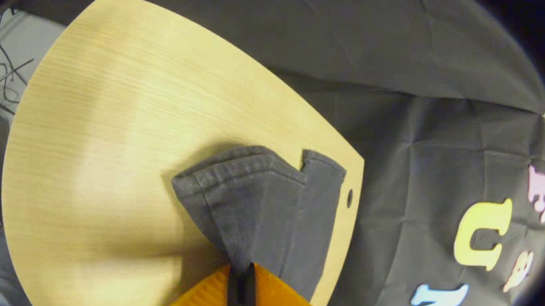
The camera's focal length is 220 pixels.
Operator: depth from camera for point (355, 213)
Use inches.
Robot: Looking through the camera, point (355, 213) is about 28.4 inches away.
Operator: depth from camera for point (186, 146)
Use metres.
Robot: The camera is separated from point (186, 146) by 0.170 metres.
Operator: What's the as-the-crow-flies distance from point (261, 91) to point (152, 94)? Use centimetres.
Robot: A straight line from point (261, 91) to point (152, 94) would be 14.2 centimetres long.
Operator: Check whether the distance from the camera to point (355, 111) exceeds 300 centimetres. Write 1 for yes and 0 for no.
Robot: 0
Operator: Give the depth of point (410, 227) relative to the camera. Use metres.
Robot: Seen from the camera, point (410, 227) lies at a depth of 0.746 metres.
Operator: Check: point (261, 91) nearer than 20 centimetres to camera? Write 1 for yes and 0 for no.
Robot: 0
